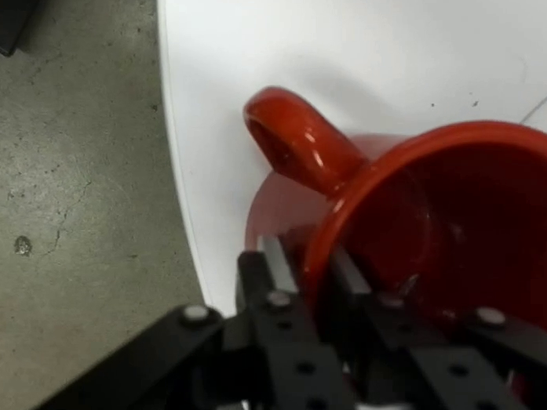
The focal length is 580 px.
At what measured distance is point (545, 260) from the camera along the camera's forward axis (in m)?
0.19

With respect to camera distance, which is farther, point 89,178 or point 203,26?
point 89,178

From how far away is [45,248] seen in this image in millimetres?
961

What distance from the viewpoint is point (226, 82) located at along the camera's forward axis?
0.21 meters

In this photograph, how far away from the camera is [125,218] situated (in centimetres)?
98.5

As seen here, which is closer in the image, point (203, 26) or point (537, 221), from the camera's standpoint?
point (537, 221)

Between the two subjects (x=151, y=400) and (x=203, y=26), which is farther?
(x=203, y=26)

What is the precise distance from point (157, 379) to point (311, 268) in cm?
6.2

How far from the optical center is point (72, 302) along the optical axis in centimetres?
98.2

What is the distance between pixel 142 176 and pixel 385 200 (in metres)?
0.81

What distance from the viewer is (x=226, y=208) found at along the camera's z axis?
222 millimetres

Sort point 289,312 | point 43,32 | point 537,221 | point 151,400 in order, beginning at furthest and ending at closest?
point 43,32 > point 537,221 > point 289,312 > point 151,400

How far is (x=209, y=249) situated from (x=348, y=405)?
0.452 ft

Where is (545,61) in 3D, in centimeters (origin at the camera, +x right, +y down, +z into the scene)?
(10.0, -5.3, 23.1)

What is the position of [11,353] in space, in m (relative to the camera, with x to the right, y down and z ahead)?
(-0.467, 0.267, 0.974)

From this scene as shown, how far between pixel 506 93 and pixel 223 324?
0.16m

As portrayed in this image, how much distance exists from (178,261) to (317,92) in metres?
0.83

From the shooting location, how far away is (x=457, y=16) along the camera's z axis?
22.4 centimetres

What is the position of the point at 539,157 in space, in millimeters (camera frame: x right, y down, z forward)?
(68, -12, 161)

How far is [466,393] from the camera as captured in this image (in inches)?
3.84

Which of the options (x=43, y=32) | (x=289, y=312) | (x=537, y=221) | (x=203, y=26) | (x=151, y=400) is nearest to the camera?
(x=151, y=400)

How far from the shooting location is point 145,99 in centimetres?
96.9

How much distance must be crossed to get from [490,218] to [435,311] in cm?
3.9
